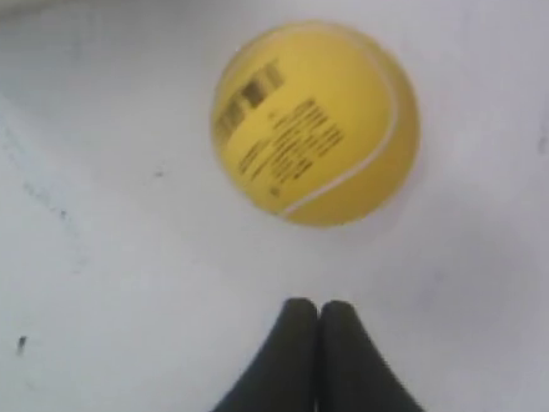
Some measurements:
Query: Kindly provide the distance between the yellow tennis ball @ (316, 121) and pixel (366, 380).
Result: ~0.080 metres
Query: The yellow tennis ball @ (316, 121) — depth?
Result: About 0.153 metres.
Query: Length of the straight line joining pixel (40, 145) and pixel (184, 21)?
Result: About 0.058 metres apart.
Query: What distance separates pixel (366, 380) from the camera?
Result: Around 0.088 metres.
